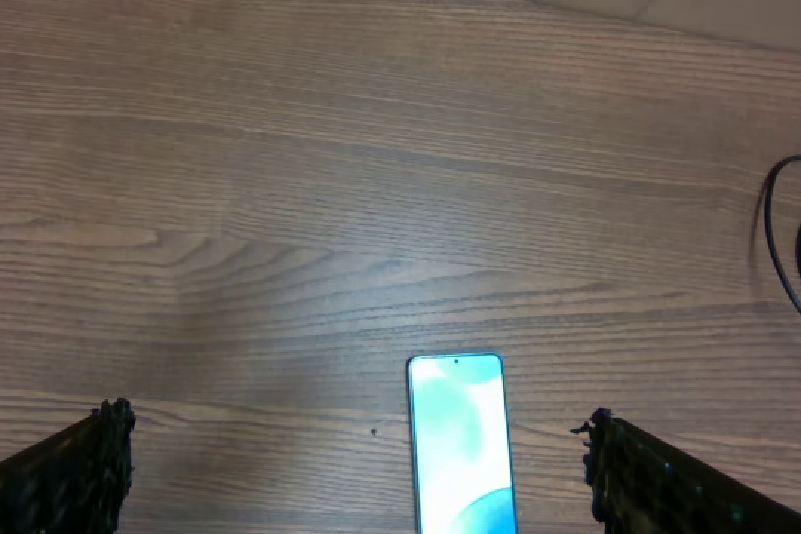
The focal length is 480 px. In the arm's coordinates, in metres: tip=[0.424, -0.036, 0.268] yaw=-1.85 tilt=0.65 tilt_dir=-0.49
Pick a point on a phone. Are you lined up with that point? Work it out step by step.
Phone: pixel (457, 380)
Spot straight below the gripper: (302, 377)
Offset right in the picture ≈ 0.117 m
Offset up in the picture ≈ -0.002 m
Picture right, in the arm's axes = (cos(yaw), sin(yaw)) = (cos(-1.85), sin(-1.85)) = (-0.276, -0.961)
Picture up, in the arm's axes = (-sin(yaw), cos(yaw)) = (0.961, -0.276)
Move = offset right × picture right + offset up × picture up = 0.117 × (-0.276, -0.961) + (-0.002) × (0.961, -0.276) = (-0.034, -0.112) m
Target = tip + move = (0.424, -0.036) + (-0.034, -0.112) = (0.390, -0.148) m
Length of the move = √((-0.034)² + (-0.112)²) = 0.117 m
Lined up (within 0.02 m)? 0.117 ≥ 0.02, so no
